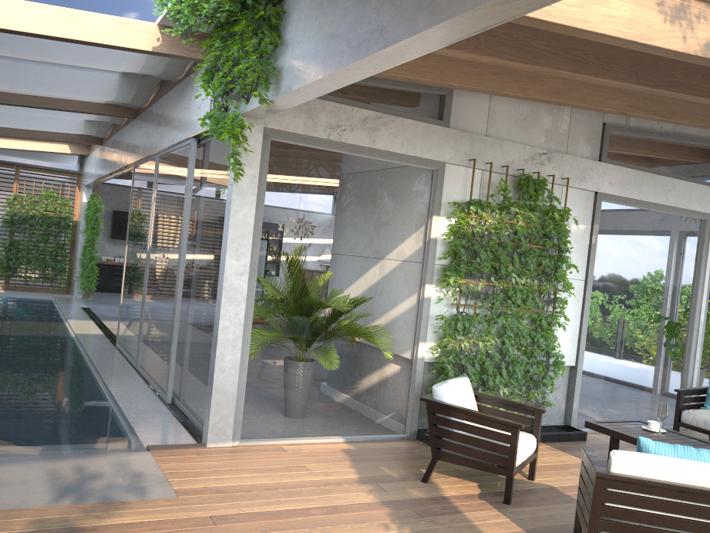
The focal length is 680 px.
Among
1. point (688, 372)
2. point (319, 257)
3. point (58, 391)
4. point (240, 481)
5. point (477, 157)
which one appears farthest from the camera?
point (688, 372)

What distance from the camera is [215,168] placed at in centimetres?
645

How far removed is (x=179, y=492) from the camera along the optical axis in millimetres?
4515

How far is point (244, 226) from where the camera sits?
561 cm

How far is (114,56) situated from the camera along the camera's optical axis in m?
7.18

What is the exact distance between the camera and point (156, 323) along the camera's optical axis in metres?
7.80

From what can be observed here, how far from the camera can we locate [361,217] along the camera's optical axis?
6.16 m

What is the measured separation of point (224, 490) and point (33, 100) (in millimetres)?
7429

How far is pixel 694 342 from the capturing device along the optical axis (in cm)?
825

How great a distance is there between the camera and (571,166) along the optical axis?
717 cm

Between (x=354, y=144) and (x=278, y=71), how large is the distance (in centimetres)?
138

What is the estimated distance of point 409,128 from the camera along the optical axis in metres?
6.26

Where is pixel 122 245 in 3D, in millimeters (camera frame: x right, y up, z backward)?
(-6656, 595, -19760)

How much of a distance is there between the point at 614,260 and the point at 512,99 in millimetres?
2226

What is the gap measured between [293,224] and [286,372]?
4.20 feet

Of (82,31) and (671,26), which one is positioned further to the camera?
(82,31)

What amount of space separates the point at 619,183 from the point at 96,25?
18.2ft

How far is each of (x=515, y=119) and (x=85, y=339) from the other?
740cm

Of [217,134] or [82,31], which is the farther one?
[82,31]

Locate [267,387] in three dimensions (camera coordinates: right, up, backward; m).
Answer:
(-0.74, -1.04, -5.85)

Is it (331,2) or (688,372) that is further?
(688,372)

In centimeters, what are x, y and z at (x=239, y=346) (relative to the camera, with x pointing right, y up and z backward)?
(-95, -66, -565)

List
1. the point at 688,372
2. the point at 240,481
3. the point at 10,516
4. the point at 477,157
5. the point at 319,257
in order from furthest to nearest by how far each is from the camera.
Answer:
the point at 688,372, the point at 477,157, the point at 319,257, the point at 240,481, the point at 10,516
